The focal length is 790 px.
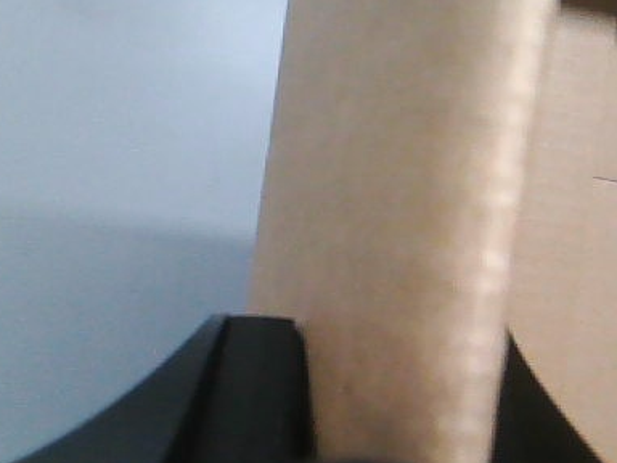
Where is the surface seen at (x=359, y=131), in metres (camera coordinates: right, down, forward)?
(0.007, -0.013, 0.105)

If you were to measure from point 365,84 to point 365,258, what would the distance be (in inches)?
1.00

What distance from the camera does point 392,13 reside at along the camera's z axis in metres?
0.10

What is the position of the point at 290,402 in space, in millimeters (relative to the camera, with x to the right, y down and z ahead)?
(-2, 20, 92)

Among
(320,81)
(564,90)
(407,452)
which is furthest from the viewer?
(564,90)

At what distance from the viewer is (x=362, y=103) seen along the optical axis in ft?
0.34

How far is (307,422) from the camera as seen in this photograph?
0.314ft

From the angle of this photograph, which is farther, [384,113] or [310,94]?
[310,94]

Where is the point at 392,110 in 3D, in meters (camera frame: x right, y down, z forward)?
(0.010, -0.014, 0.093)

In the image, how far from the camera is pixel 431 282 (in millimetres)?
79

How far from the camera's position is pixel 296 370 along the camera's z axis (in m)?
0.10

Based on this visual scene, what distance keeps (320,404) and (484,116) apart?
40mm

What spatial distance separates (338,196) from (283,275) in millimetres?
31

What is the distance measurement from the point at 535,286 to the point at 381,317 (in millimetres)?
252

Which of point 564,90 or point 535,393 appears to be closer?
point 535,393

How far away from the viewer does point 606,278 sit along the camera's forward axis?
0.33 m

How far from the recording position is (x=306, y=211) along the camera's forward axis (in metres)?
0.12

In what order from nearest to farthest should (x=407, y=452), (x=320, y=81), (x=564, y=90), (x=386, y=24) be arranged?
(x=407, y=452) < (x=386, y=24) < (x=320, y=81) < (x=564, y=90)

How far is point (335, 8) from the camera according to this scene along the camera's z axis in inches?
4.96

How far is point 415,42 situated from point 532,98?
0.060 feet

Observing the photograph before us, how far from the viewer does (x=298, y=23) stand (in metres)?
0.17

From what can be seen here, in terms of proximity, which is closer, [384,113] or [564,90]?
[384,113]
